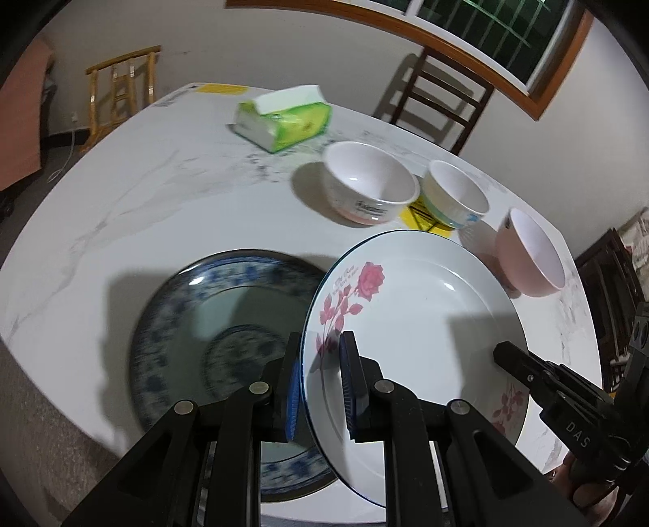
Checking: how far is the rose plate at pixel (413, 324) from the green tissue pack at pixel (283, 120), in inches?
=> My estimate is 12.3 in.
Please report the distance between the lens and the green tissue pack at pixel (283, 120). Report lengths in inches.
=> It's 11.8 in away.
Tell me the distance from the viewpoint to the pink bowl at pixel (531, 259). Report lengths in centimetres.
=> It's roughly 23.6 cm from the lens.
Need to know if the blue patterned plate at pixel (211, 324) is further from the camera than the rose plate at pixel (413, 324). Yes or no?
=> Yes.
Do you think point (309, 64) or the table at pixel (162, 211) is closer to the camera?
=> The table at pixel (162, 211) sits closer.
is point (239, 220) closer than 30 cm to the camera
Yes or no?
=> Yes.
